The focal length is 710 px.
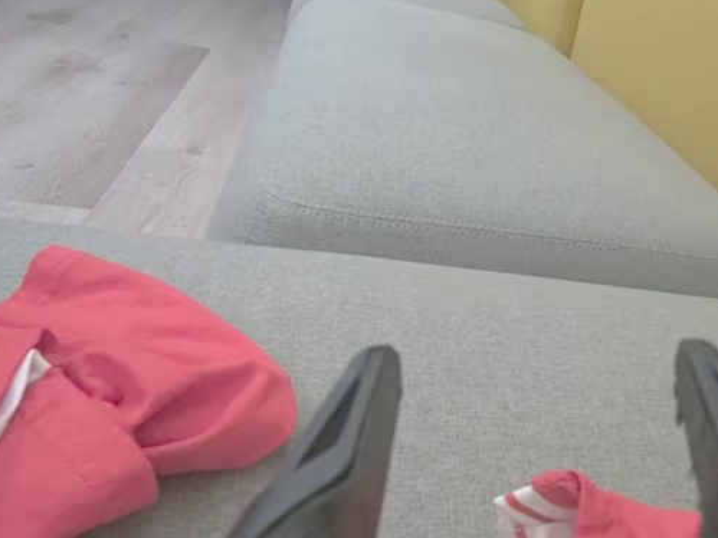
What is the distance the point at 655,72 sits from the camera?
109.9cm

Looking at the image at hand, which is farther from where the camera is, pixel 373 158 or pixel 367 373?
pixel 373 158

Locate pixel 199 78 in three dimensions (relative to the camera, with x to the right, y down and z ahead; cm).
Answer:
(-40.9, -50.8, 205.7)

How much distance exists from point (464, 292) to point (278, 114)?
0.421 metres

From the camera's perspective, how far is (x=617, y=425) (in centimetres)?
30.7

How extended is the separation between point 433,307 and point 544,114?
0.527 metres

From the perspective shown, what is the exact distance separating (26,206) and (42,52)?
948 millimetres

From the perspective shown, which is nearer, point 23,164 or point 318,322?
point 318,322

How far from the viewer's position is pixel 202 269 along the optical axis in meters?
0.422

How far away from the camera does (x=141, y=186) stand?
4.557 ft

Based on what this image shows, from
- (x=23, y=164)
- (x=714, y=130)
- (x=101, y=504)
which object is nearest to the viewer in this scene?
(x=101, y=504)

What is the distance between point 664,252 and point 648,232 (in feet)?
0.083

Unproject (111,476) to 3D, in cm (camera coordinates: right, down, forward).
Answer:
(-6.9, 6.0, 22.0)

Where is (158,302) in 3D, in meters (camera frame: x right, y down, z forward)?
(-0.087, 0.016, 0.346)

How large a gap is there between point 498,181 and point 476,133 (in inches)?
4.14

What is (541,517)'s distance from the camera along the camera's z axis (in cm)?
23.9

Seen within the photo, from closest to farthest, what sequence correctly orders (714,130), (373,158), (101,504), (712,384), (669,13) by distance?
(712,384) < (101,504) < (373,158) < (714,130) < (669,13)

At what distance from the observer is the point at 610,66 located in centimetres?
129.7

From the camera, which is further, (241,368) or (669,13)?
(669,13)

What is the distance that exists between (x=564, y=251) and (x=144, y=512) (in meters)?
0.457

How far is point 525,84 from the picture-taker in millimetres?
977

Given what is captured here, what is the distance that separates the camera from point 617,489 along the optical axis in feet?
0.892

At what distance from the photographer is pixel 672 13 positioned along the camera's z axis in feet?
3.518
